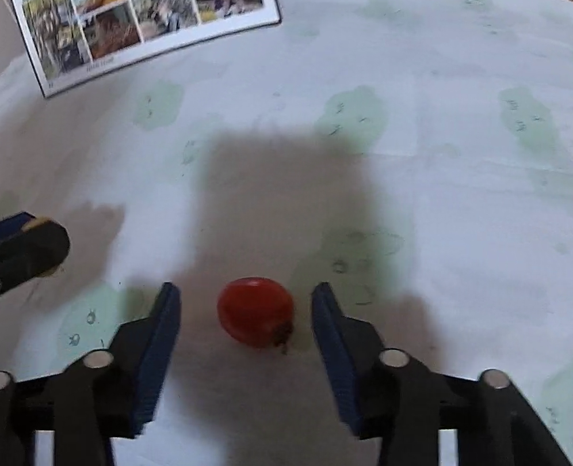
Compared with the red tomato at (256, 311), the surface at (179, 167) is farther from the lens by 8cm.
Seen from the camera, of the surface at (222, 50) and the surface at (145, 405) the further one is the surface at (222, 50).
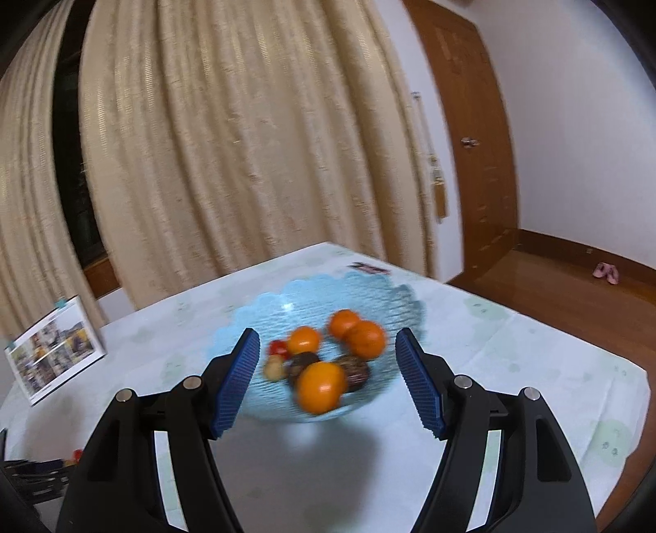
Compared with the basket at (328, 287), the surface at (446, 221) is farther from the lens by 96cm.
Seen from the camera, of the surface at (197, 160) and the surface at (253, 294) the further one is the surface at (197, 160).
